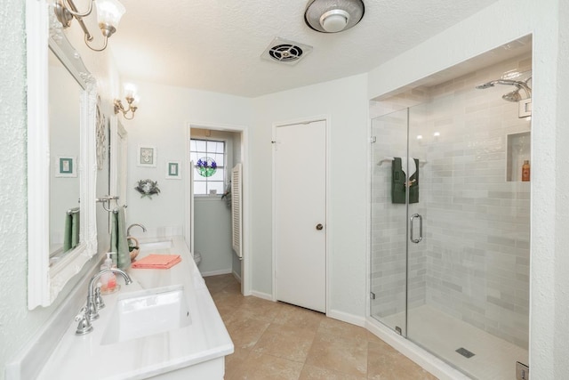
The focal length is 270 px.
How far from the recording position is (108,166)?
1840 mm

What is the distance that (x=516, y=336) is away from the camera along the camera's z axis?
221 centimetres

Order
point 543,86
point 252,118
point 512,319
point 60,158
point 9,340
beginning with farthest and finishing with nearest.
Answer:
point 252,118, point 512,319, point 543,86, point 60,158, point 9,340

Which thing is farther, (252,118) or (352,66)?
(252,118)

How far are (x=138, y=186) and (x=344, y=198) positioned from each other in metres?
2.11

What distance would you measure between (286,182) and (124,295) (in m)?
2.01

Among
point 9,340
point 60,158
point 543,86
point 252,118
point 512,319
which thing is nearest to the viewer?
point 9,340

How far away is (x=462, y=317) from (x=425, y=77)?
2.26 metres

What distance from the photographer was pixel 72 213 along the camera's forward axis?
1.05 m

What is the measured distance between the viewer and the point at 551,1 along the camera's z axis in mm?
1331

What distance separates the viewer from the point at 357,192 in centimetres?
261

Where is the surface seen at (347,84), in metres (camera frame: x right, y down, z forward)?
(0.62, -1.05, 2.66)

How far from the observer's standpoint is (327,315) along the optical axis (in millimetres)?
2762

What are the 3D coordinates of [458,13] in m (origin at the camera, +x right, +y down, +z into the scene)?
(1.08, -1.10, 1.67)

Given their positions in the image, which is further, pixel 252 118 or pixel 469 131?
pixel 252 118

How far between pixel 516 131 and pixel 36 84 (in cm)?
294

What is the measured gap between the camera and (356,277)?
2.63 m

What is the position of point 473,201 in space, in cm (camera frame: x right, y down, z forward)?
(178, 11, 253)

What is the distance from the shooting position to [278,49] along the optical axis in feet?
6.92

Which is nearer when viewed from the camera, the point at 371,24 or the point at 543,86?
the point at 543,86

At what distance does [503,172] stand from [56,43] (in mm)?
2984

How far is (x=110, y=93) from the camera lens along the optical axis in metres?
2.01

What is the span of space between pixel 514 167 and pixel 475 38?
117cm
